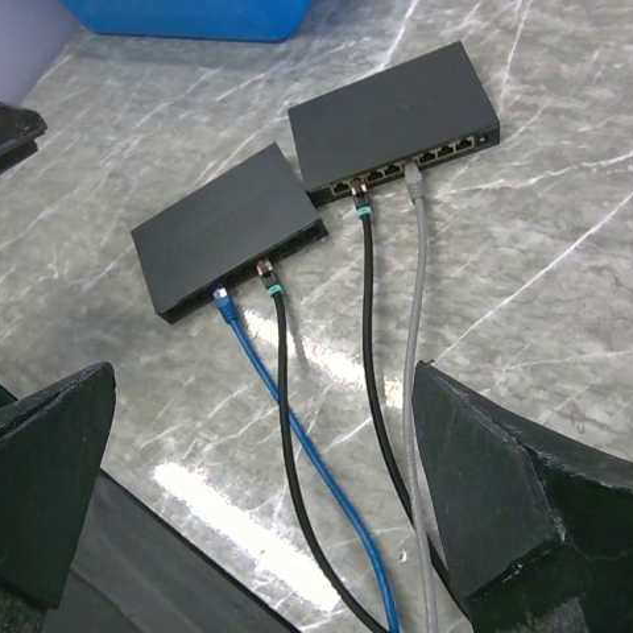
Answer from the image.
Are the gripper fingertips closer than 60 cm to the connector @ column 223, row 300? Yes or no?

yes

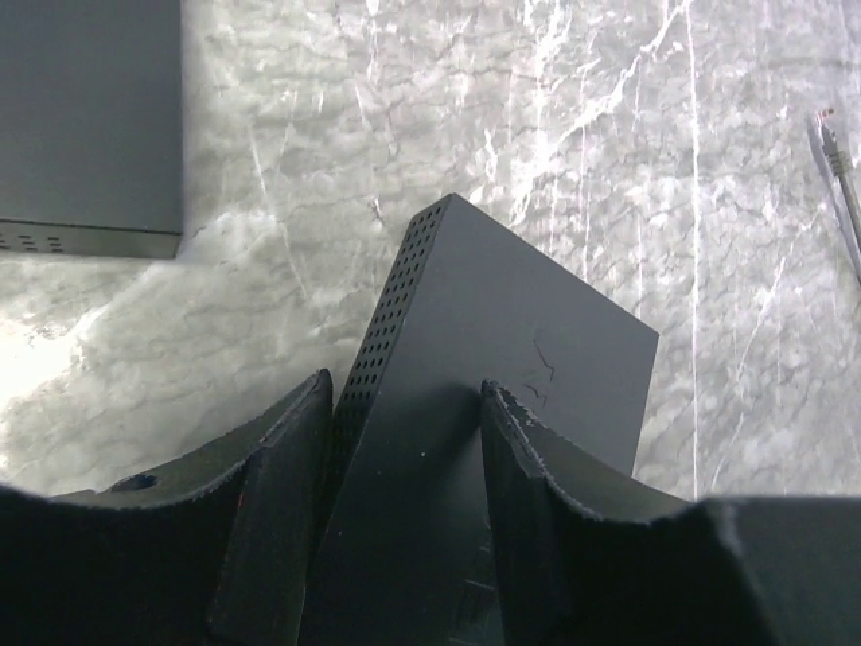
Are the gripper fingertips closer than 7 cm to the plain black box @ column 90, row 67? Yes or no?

no

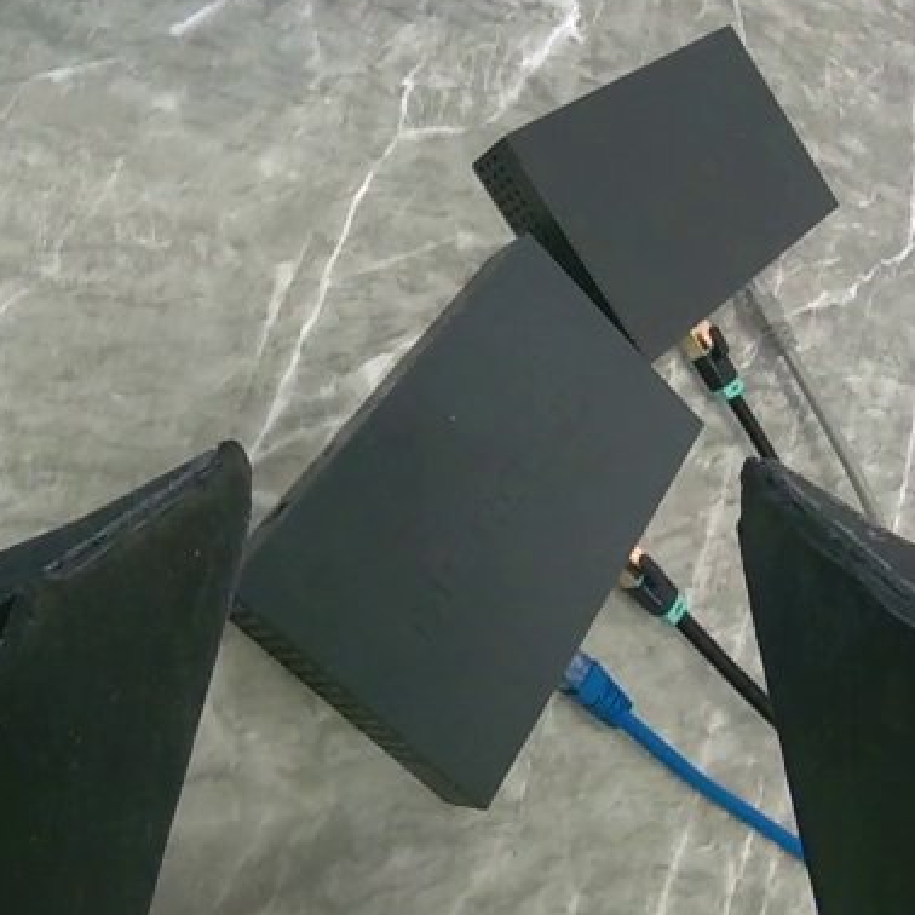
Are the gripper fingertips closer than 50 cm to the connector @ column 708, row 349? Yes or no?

yes

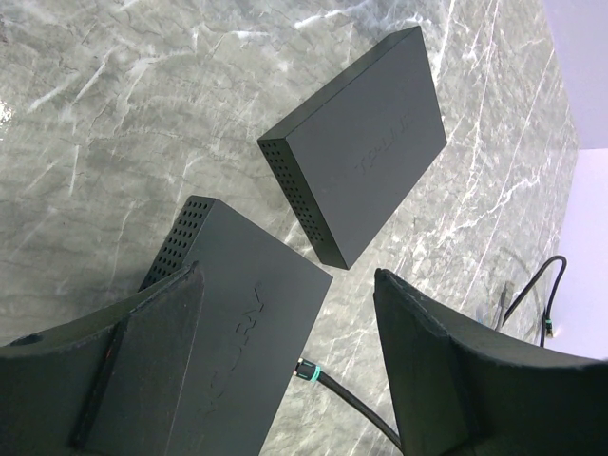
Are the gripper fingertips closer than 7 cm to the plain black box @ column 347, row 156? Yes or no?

no

